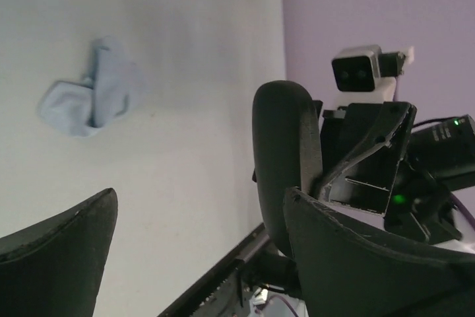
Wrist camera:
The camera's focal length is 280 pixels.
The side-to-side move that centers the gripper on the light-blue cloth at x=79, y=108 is 11.2 centimeters to the left.
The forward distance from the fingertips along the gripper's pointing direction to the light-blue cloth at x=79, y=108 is 12.2 centimeters.
